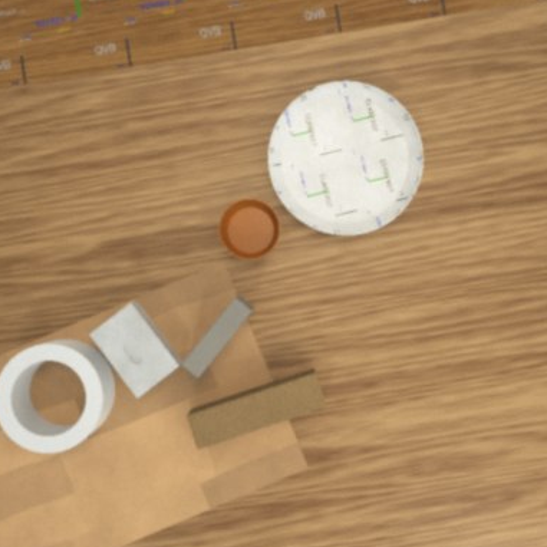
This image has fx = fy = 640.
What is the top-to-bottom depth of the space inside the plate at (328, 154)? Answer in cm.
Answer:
About 1.3 centimeters
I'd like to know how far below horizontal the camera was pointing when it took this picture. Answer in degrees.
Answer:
About 89°
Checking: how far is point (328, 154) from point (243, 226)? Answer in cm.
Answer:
About 12.1 centimeters
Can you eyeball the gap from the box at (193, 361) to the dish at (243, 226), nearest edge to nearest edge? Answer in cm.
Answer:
About 3.9 centimeters
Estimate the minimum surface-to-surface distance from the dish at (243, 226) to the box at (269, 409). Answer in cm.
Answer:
About 13.0 centimeters
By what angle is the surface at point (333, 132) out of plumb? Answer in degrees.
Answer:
About 90°
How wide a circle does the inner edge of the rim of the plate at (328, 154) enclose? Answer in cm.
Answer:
About 16.4 centimeters
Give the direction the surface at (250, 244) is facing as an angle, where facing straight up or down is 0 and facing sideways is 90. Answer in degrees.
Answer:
About 2°
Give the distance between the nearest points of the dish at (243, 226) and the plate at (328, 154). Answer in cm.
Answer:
About 1.3 centimeters
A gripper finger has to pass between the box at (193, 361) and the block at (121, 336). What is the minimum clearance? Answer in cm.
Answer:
About 0.9 centimeters
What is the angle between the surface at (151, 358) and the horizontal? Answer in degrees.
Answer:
About 0°
